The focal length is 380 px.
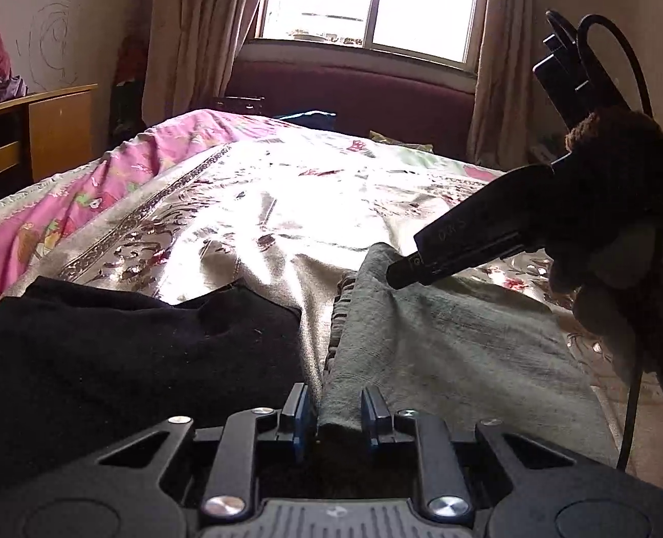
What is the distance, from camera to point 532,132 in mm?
1953

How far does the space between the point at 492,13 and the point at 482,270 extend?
2.085 metres

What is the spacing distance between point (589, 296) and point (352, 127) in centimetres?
201.7

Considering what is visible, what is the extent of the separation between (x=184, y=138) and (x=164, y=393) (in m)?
0.854

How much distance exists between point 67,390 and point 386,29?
8.335ft

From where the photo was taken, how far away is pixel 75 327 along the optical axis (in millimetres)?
189

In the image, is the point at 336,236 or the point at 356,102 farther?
the point at 356,102

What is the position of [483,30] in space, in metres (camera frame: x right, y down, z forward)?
(0.855, -1.393, 1.754)

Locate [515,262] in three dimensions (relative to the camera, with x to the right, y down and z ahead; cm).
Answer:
(25.7, -1.4, 49.2)

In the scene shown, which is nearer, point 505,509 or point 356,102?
point 505,509

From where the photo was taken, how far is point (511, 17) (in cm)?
168.9

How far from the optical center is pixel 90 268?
1.023 ft

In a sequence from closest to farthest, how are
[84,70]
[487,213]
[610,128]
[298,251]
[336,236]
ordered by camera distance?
[610,128] → [487,213] → [298,251] → [336,236] → [84,70]

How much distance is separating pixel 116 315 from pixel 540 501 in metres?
0.236

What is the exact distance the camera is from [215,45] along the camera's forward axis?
180.0cm

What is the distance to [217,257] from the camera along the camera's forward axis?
13.83 inches

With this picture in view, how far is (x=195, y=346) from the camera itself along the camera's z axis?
204 millimetres

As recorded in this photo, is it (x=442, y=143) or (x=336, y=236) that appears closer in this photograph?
(x=336, y=236)

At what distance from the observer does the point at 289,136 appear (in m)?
1.027

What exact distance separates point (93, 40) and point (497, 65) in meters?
2.228

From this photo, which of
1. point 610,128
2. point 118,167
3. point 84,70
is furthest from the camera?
point 84,70

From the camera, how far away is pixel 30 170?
0.840m

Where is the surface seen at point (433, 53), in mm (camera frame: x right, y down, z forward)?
(642, -1400, 2113)
